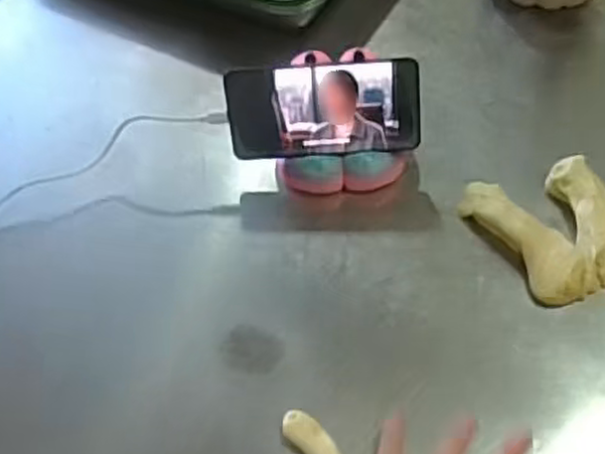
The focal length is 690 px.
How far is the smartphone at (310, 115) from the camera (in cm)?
59.8
